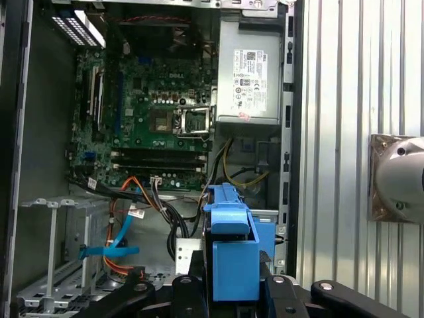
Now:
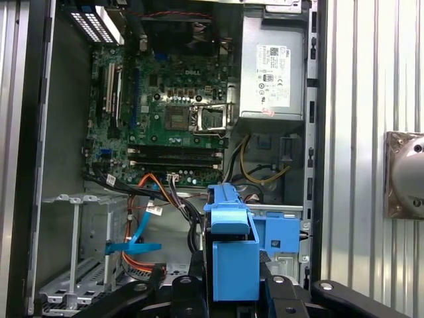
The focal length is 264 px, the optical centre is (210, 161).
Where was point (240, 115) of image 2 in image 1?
[217, 119]
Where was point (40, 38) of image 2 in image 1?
[17, 43]
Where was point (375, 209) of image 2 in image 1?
[360, 211]
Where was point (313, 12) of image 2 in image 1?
[290, 17]
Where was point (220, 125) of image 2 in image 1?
[204, 128]
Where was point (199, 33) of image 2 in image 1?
[179, 37]
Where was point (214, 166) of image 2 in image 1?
[198, 169]
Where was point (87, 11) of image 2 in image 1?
[67, 16]
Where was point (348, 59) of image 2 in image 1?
[333, 62]
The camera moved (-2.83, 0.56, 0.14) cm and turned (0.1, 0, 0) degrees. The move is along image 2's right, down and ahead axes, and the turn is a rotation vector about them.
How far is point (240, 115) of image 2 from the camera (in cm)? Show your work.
Same point in image 1: (217, 119)
Lens distortion: small
With the camera's turn undone = (217, 119) rotated by (-0.1, 0, 0) degrees = (217, 119)
Shift in x = 217 - 240 = -23 px
Pixels from centre = 217 - 210 = 7 px
Depth = (focal length · move right - pixels from centre · move ahead) / shift = (264 · (-2.83) - 7 · 0.14) / (-23) = (-747.12 - 0.98) / (-23) = -748.1 / (-23) = 32.5 cm
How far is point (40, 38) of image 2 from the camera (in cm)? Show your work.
Same point in image 1: (17, 43)
Lens distortion: small
With the camera's turn undone = (17, 43) rotated by (-0.1, 0, 0) degrees = (17, 44)
Shift in x = 17 - 40 = -23 px
Pixels from centre = 17 - 210 = -193 px
Depth = (focal length · move right - pixels from centre · move ahead) / shift = (264 · (-2.83) - (-193) · 0.14) / (-23) = (-747.12 - (-27.02)) / (-23) = -720.1 / (-23) = 31.3 cm
